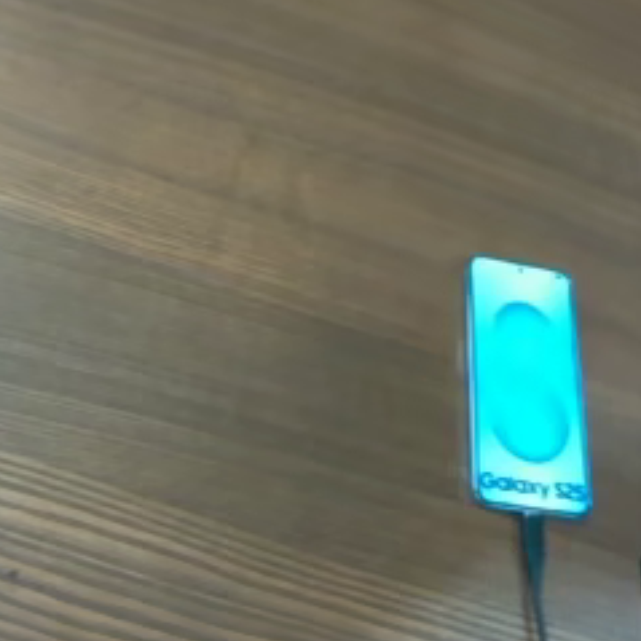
The actual length of the phone at [529, 473] is close to one hundred forty-four millimetres.
By my estimate, the phone at [529, 473] is four hundred seventy-three millimetres from the camera.
